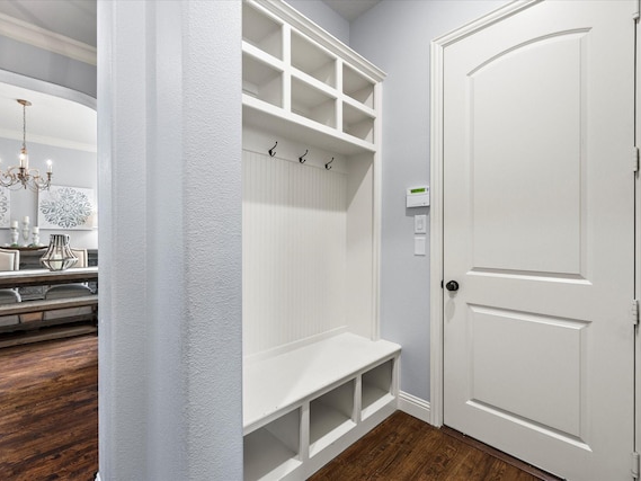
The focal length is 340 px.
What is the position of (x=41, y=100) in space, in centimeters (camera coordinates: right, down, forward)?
(-339, -169, 390)

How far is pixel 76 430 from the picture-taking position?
1.93m

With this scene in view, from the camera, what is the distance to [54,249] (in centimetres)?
363

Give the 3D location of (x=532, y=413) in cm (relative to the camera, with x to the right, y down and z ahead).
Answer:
(104, 85, 171)

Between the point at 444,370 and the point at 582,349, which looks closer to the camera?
the point at 582,349

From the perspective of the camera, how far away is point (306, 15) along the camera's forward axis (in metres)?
2.15

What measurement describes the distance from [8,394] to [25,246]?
360 centimetres

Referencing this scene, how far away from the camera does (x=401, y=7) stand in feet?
7.06

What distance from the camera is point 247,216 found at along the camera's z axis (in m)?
1.84

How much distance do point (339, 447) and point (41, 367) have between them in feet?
8.99

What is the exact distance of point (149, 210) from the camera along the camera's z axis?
3.88 ft

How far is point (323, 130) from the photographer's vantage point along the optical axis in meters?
1.88

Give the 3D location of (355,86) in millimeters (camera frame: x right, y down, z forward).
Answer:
(230, -1039, 2274)

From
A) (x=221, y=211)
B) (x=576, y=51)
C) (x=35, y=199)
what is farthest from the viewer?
(x=35, y=199)

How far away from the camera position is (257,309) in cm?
190

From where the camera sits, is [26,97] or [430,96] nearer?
[430,96]

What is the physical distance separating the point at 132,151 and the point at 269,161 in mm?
877

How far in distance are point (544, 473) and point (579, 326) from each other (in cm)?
74

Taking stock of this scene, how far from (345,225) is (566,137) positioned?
1.32 meters

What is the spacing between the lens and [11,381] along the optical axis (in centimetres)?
253

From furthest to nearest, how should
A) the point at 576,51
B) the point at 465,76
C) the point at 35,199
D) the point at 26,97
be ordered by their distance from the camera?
the point at 35,199, the point at 26,97, the point at 465,76, the point at 576,51

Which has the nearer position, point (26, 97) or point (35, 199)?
point (26, 97)

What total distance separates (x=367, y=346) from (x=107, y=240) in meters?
1.62
